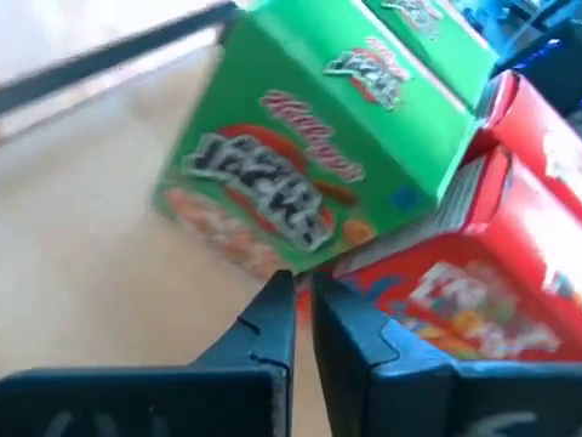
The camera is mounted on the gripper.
- The red box near column 458, row 302 — depth?
- Close to 4.9 inches.
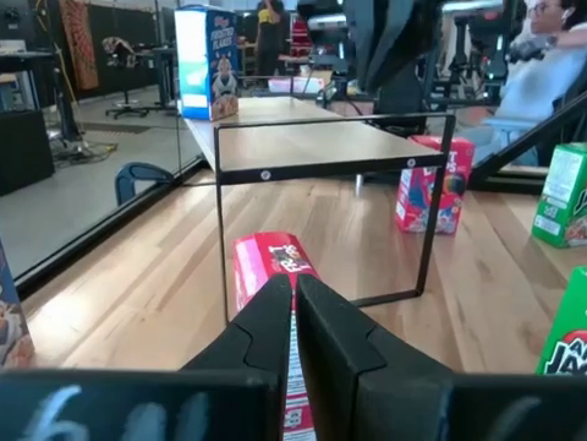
- The surface at column 55, row 82 — depth?
- Close to 142.5 inches.
